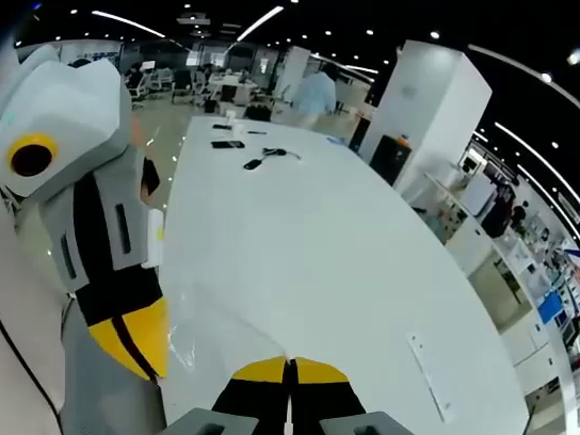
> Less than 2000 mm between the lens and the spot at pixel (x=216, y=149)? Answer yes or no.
yes
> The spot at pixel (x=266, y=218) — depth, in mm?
around 684 mm
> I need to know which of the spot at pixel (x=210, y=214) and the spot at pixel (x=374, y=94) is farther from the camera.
the spot at pixel (x=374, y=94)
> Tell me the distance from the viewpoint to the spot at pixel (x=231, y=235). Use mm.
around 586 mm
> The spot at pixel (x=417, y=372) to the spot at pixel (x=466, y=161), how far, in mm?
around 7091 mm
